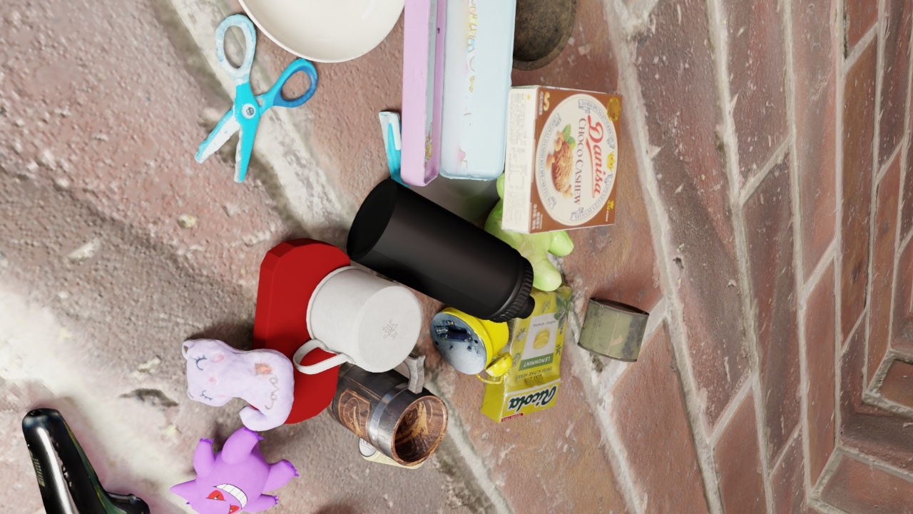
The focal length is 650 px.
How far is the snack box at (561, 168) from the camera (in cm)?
68.7
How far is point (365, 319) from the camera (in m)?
0.552
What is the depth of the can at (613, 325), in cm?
96.9
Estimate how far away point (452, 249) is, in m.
0.622
